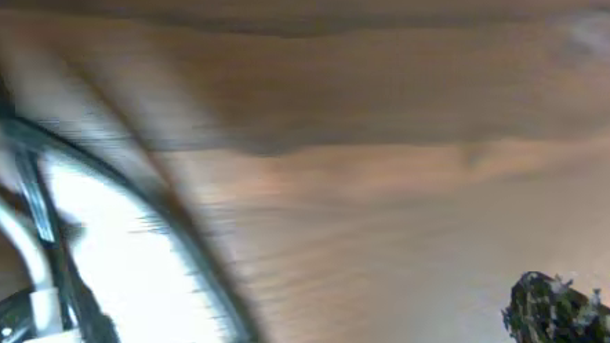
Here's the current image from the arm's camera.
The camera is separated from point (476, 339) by 0.18 meters.
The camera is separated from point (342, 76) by 0.10 meters.
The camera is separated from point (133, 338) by 0.11 meters.
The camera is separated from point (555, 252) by 0.17 meters.
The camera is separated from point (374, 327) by 0.15 meters.
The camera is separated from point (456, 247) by 0.14 meters.
